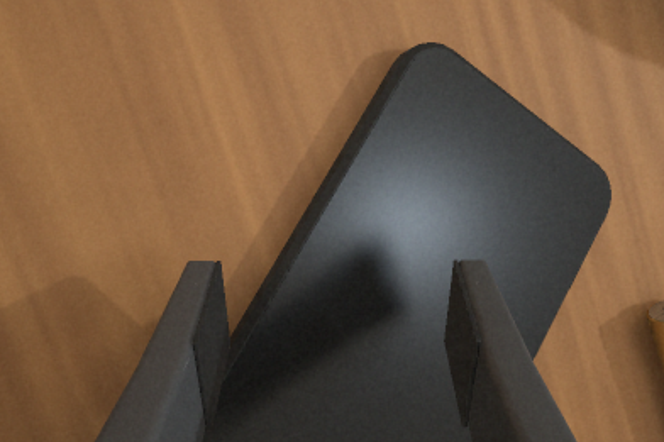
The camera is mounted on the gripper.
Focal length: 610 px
> distance left right from fingers to the phone @ (361,348)? Answer in millimeters. Use a full sentence.
Compared with the fingertips, the phone @ (361,348) sits off to the side by 5 mm right.
> how far ahead of the gripper tips is the phone @ (361,348) along its axis
Answer in millimeters. Use a full sentence.
The forward distance from the fingertips along the approach axis to the phone @ (361,348) is 7 mm.
> Can you see if the point at (110,75) is left of the fingertips?
yes
> How far ahead of your fingertips is the point at (110,75), counting only the way the gripper faces? Answer in millimeters. Use a full sentence.
The axial distance from the jaws to the point at (110,75) is 27 mm.
